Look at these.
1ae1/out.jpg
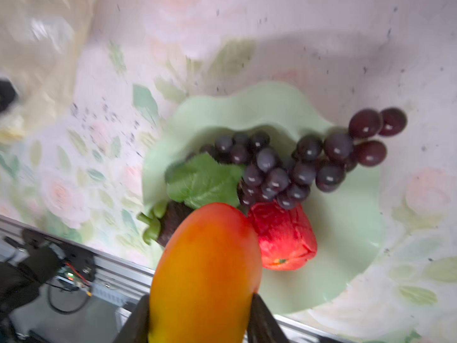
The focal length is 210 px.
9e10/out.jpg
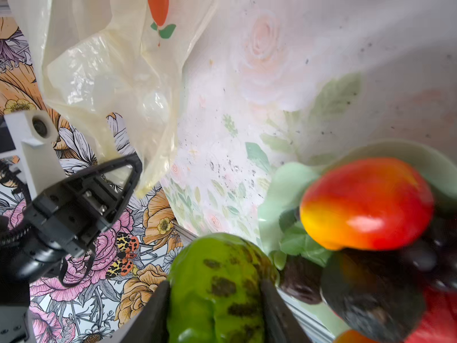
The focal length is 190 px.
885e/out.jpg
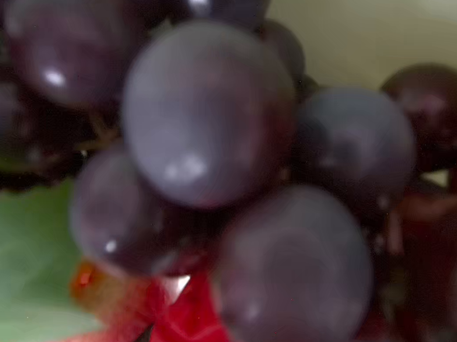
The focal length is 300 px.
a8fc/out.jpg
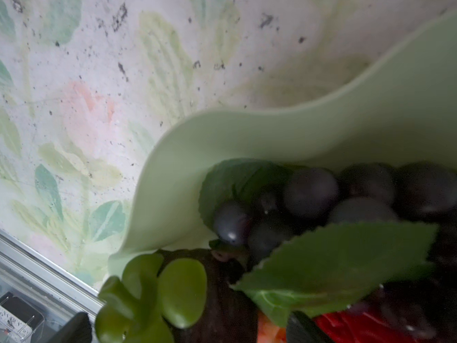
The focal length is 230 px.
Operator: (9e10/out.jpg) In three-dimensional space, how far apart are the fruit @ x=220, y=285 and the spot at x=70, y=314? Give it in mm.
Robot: 805 mm
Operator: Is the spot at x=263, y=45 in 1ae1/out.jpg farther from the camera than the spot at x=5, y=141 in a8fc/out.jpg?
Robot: yes
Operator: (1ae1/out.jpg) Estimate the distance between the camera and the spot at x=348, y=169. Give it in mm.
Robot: 175 mm
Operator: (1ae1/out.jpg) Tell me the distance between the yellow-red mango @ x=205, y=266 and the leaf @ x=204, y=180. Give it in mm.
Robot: 127 mm
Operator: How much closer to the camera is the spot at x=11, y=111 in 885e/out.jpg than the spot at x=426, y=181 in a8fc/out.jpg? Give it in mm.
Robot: 31 mm
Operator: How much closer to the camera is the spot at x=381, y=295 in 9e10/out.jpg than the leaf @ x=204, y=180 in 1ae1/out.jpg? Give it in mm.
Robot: 88 mm
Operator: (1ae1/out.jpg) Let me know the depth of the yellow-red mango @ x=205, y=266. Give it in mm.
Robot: 78 mm
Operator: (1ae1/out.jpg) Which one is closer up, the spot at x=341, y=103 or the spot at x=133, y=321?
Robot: the spot at x=133, y=321
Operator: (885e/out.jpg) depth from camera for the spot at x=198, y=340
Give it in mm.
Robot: 75 mm
